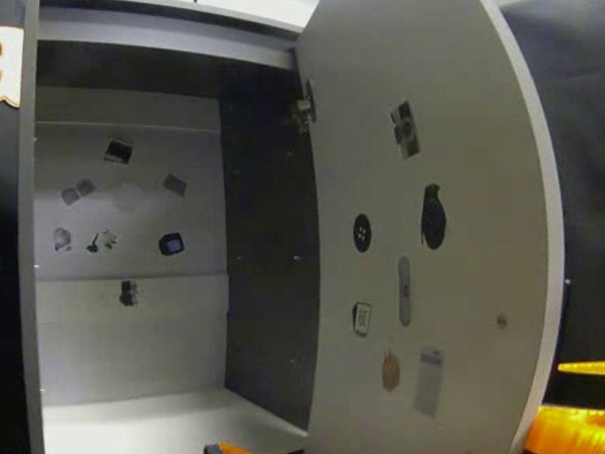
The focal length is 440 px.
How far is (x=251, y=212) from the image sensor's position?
72.5 centimetres

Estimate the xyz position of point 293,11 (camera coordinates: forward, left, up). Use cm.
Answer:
(146.2, -5.7, 89.6)

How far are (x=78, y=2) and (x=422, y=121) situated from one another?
410 millimetres

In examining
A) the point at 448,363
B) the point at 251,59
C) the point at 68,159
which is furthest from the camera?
the point at 68,159

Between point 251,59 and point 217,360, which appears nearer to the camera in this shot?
point 251,59

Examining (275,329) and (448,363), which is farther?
(275,329)

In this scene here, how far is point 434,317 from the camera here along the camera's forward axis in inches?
16.55

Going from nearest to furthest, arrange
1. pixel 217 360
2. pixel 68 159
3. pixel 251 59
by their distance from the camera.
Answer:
pixel 251 59 < pixel 68 159 < pixel 217 360

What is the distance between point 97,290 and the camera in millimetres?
635

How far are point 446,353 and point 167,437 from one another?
1.231 feet

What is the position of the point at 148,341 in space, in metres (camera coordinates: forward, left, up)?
(0.681, 0.254, -0.226)

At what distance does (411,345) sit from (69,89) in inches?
27.71

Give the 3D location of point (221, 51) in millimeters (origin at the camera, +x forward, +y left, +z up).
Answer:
(523, 85, 260)

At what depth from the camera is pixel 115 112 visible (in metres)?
0.70

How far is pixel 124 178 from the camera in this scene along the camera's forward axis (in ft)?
2.29

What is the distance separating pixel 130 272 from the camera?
0.68m

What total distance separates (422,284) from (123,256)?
49.5cm

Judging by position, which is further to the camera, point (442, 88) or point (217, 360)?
point (217, 360)

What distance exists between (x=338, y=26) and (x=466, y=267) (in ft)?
1.17

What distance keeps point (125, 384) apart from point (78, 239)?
0.30m

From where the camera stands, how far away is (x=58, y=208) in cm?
62.4

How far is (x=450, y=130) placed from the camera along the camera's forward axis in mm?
410

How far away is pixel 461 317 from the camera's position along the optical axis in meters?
0.40
